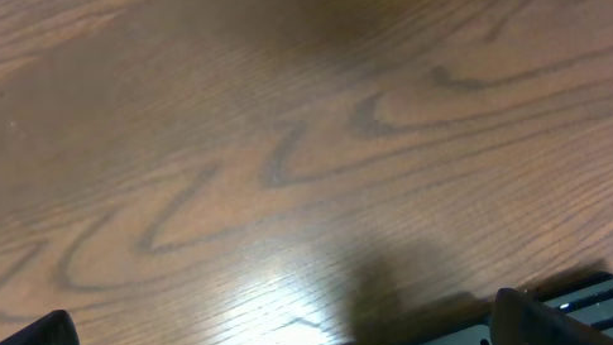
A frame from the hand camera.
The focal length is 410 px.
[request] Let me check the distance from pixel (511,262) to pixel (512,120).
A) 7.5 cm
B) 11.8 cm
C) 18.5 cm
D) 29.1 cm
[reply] B
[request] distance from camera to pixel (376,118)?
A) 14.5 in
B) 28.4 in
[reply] A
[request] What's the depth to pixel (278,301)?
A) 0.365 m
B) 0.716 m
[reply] A
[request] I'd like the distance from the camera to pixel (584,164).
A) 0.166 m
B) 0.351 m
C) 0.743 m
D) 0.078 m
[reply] B
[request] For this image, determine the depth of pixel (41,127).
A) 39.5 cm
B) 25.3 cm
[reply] A
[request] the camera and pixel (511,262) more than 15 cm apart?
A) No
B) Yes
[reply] B
